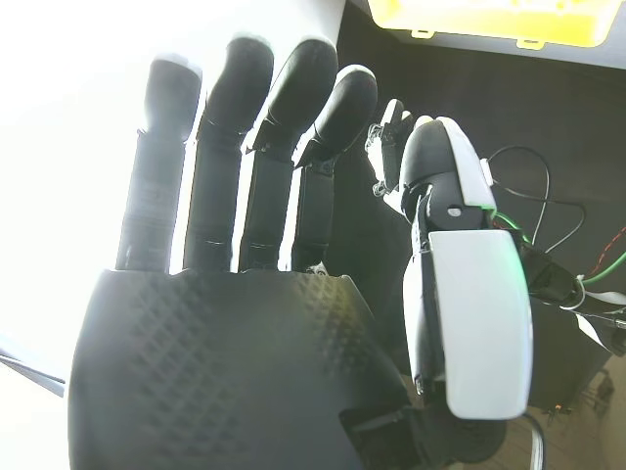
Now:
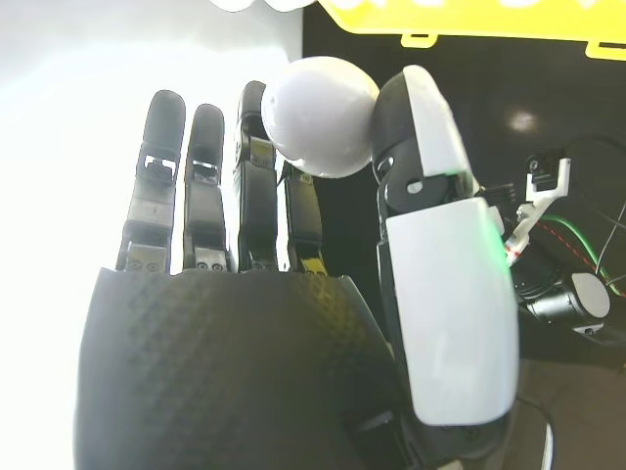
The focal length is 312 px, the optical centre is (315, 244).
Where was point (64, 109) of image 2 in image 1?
[194, 19]
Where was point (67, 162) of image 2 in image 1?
[181, 51]
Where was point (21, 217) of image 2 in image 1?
[138, 71]
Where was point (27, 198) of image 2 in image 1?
[149, 60]
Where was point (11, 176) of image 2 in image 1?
[147, 41]
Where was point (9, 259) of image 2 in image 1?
[116, 95]
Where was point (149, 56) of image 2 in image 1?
[251, 16]
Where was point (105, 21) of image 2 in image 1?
out of view
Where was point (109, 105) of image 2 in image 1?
[218, 32]
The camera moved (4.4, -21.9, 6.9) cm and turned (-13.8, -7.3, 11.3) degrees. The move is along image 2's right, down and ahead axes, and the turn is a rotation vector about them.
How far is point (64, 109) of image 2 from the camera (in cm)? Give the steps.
Same point in image 1: (194, 19)
Lens distortion: too large to triangulate
Depth by eye: about 25.0 cm
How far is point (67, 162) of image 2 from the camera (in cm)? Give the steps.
Same point in image 1: (181, 51)
Lens distortion: too large to triangulate
Depth by eye: about 26.3 cm
